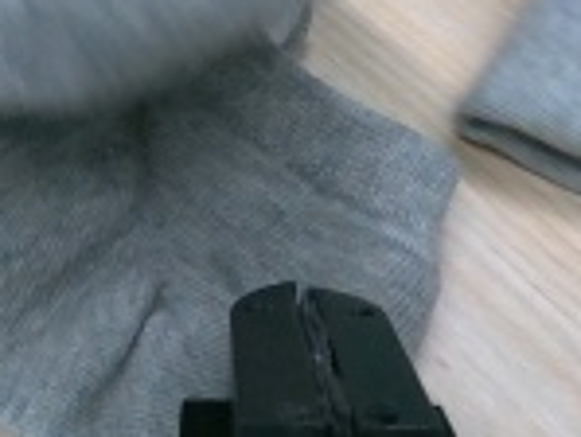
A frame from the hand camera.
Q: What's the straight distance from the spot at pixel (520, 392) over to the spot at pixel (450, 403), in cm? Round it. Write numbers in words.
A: One centimetre
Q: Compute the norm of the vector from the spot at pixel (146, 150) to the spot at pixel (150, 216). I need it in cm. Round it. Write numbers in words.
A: One centimetre
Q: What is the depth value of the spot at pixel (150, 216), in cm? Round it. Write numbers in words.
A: Eleven centimetres
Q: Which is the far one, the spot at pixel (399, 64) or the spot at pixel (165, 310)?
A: The spot at pixel (399, 64)
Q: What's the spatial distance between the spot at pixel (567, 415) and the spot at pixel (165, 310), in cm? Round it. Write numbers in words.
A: Six centimetres
